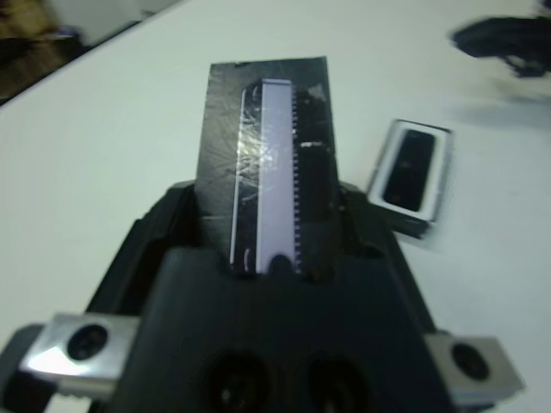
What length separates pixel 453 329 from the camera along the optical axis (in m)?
0.160

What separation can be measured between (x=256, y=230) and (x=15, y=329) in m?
0.239

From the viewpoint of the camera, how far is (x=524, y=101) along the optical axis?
27.3 centimetres

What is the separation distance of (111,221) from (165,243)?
0.680ft

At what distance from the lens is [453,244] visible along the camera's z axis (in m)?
0.191

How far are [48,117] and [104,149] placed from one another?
0.167 meters

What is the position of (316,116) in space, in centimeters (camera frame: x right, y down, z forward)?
(2.2, -3.8, 10.6)

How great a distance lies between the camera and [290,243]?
0.287ft

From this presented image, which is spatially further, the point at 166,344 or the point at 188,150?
the point at 188,150

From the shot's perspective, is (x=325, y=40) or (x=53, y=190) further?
(x=325, y=40)

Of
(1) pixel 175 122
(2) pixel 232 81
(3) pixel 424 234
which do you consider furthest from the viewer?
(1) pixel 175 122

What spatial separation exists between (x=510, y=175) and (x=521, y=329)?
0.449 feet

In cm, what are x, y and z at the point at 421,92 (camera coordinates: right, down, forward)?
(19.1, -13.9, 30.4)

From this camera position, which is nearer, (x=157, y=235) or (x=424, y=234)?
(x=157, y=235)

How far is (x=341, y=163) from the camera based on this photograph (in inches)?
9.96

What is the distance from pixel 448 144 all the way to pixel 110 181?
34.2 centimetres

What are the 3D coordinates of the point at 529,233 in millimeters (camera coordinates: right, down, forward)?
(204, 20, 189)

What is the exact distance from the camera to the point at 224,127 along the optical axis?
0.359 ft

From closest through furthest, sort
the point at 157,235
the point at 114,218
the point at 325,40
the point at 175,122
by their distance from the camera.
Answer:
the point at 157,235
the point at 114,218
the point at 175,122
the point at 325,40

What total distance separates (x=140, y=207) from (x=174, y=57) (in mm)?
340

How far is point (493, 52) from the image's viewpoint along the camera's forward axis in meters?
0.238

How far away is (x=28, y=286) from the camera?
21.7 cm

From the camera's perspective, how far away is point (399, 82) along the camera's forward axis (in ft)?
1.054
